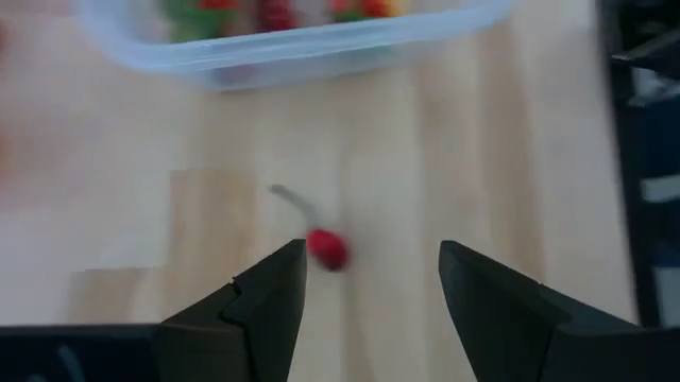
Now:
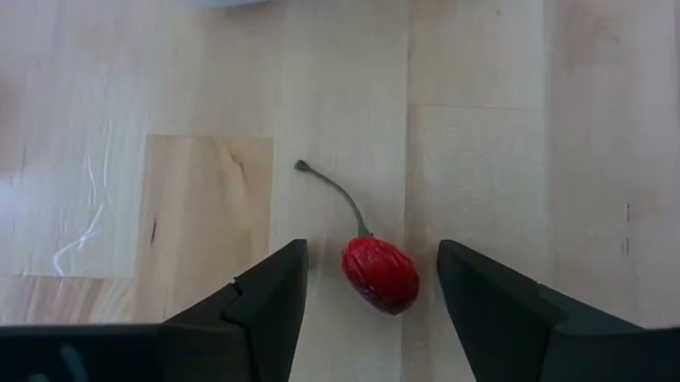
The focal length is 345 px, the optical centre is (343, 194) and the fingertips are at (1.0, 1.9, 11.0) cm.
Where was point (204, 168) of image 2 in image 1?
[212, 190]
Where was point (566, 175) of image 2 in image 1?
[428, 191]
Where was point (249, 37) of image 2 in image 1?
[238, 109]
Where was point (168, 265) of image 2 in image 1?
[189, 257]
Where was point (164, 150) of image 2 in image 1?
[182, 180]
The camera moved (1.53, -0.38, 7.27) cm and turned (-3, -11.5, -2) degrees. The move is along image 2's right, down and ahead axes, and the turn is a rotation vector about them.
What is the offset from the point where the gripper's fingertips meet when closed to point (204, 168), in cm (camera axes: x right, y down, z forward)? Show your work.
In image 1: (212, 190)
Lens distortion: small
With the camera's turn undone = (212, 190) rotated by (3, 11.5, 2) degrees = (287, 169)
Shift in x = 287 - 204 = 83 px
Pixels from centre = 287 - 343 = -56 px
Depth = (focal length * move right - pixels from centre * move ahead) / shift = (345 * 1.53 - (-56) * 7.27) / 83 = (527.85 - (-407.12)) / 83 = 934.97 / 83 = 11.3 cm
Right of the camera = (x - centre x) * depth / focal length = (204 - 343) * 11.3 / 345 = -4.6 cm
Down from the camera = (y - centre y) * depth / focal length = (168 - 194) * 11.3 / 345 = -0.9 cm
Offset = (right, down, depth) - fingertips = (-4.6, -0.9, 11.3) - (1.0, 1.9, 11.0) = (-5.6, -2.8, 0.3) cm
Would the fingertips close on that exact spot? no
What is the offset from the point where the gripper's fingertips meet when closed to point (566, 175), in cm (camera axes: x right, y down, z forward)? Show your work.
In image 1: (428, 191)
Lens distortion: small
With the camera's turn undone = (428, 191) rotated by (3, 11.5, 2) degrees = (507, 176)
Shift in x = 507 - 566 = -59 px
Pixels from centre = 507 - 343 = 164 px
Depth = (focal length * move right - pixels from centre * move ahead) / shift = (345 * 1.53 - 164 * 7.27) / (-59) = (527.85 - 1192.28) / (-59) = -664.43 / (-59) = 11.3 cm
Right of the camera ~ 7.5 cm
Down from the camera ~ -0.6 cm
Offset = (right, down, depth) - fingertips = (7.5, -0.6, 11.3) - (1.0, 1.9, 11.0) = (6.5, -2.5, 0.3) cm
Would the fingertips close on that exact spot? no
